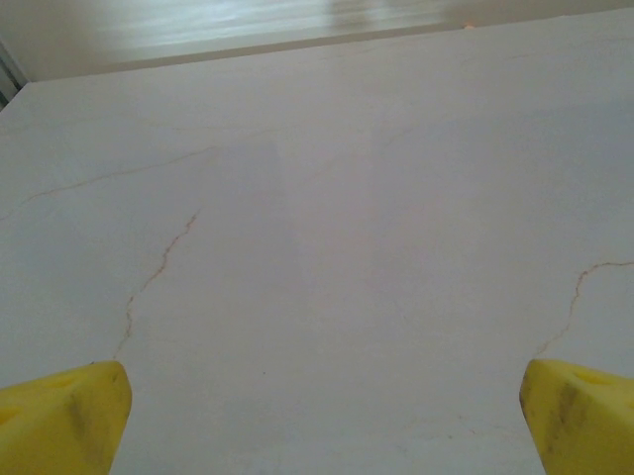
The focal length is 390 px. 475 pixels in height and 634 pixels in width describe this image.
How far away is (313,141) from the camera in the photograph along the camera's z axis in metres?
0.277

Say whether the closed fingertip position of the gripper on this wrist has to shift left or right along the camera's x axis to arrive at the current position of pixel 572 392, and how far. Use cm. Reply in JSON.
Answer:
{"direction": "right", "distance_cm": 4.9}

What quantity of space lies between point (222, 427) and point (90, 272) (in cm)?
12.1

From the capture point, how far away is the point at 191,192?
0.252 meters

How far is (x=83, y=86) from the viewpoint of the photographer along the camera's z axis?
1.229 feet

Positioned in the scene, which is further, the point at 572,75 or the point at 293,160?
the point at 572,75

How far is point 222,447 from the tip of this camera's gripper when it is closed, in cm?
8.1

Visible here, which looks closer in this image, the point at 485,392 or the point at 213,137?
the point at 485,392

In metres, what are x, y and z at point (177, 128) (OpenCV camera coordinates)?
(-0.110, -0.086, 0.307)

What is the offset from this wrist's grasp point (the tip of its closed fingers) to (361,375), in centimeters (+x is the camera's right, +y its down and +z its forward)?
(1.7, 2.3, 6.8)

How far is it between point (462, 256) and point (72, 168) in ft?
0.901

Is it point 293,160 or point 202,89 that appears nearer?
point 293,160

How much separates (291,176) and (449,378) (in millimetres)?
153

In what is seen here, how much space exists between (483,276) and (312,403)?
0.331ft

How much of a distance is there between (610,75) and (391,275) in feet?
0.855

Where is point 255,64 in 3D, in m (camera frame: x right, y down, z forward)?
(-0.060, -0.164, 0.370)

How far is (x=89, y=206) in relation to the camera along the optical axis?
0.829ft

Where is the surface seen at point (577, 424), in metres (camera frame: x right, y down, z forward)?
(0.050, 0.036, 0.075)

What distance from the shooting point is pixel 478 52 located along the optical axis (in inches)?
13.55

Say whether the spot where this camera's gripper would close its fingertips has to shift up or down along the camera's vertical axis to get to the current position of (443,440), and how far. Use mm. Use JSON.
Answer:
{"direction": "down", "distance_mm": 40}

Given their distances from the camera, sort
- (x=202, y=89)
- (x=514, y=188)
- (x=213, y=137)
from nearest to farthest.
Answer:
(x=514, y=188)
(x=213, y=137)
(x=202, y=89)

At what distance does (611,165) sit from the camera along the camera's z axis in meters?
0.232

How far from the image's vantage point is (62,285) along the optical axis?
21.0 centimetres

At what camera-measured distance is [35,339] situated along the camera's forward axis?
0.618 ft

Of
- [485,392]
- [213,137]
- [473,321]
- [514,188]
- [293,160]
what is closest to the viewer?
[485,392]

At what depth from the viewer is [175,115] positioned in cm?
32.0

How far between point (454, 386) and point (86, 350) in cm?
16.6
